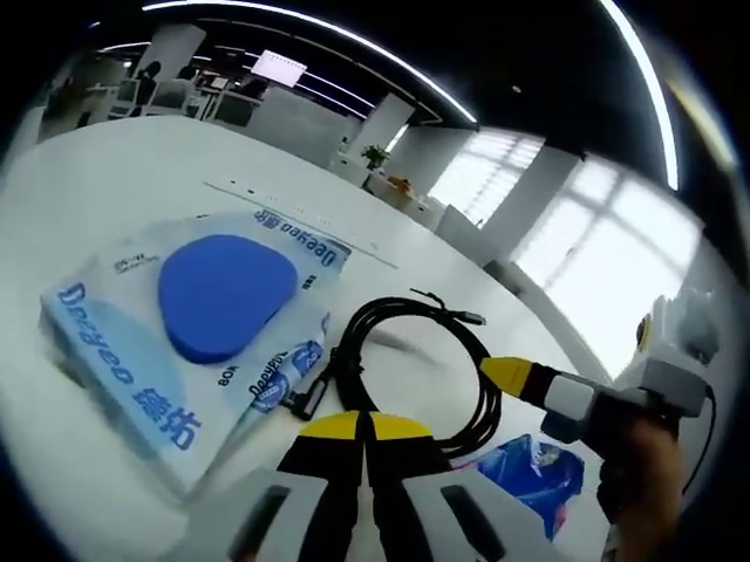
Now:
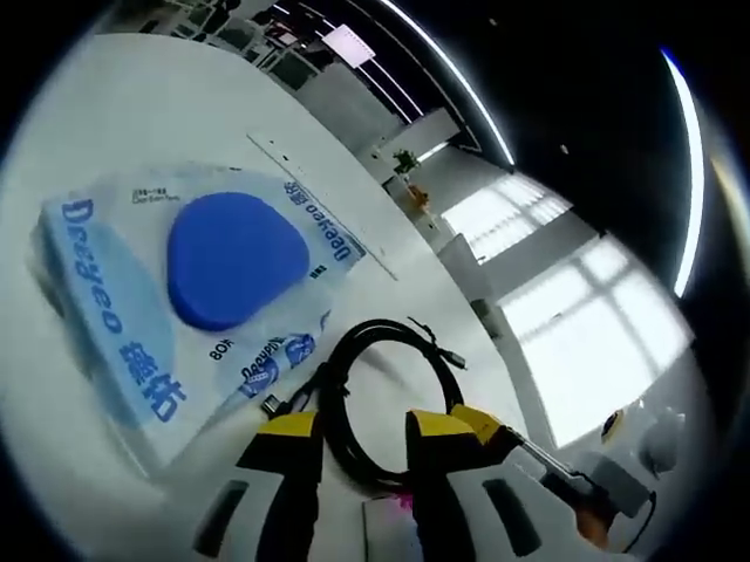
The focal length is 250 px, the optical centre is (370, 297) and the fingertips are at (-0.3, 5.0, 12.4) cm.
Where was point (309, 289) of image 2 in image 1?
[304, 300]
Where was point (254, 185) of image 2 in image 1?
[225, 224]
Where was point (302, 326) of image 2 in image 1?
[304, 334]
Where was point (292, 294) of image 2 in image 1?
[287, 309]
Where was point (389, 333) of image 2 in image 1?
[392, 309]
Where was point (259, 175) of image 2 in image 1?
[227, 214]
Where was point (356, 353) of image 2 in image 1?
[364, 335]
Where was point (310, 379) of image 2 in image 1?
[326, 368]
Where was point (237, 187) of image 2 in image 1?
[208, 231]
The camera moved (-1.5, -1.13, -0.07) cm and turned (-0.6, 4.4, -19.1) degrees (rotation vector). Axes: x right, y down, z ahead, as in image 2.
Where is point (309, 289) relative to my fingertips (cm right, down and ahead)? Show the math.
Same point in image 1: (304, 300)
Lens distortion: small
With the camera's turn undone = (304, 300) rotated by (0.6, -4.4, 19.1) degrees = (286, 272)
Disparity in x = 286 − 309 = -23 px
Pixels from centre = 286 − 370 = -84 px
Depth = (focal length × move right − pixels from centre × move ahead) ÷ disparity = (250 × (-1.5) − (-84) × (-0.07)) ÷ (-23) = (-375 − 5.88) ÷ (-23) = -380.88 ÷ (-23) = 16.6 cm
Right of the camera = (x − centre x) × depth ÷ focal length = (309 − 370) × 16.6 ÷ 250 = -4.1 cm
Down from the camera = (y − centre y) × depth ÷ focal length = (289 − 297) × 16.6 ÷ 250 = -0.5 cm
Offset = (right, down, depth) − fingertips = (-4.1, -0.5, 16.6) − (-0.3, 5.0, 12.4) = (-3.8, -5.5, 4.2) cm
Would the fingertips close on that exact spot? no
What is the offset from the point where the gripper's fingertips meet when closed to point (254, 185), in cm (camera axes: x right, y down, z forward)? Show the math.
Same point in image 1: (225, 224)
Lens distortion: too large to triangulate
Depth ≈ 15.3 cm
Right of the camera ≈ -8.3 cm
Down from the camera ≈ -8.1 cm
Offset = (right, down, depth) − fingertips = (-8.3, -8.1, 15.3) − (-0.3, 5.0, 12.4) = (-8.0, -13.1, 2.9) cm
Would the fingertips close on that exact spot? no
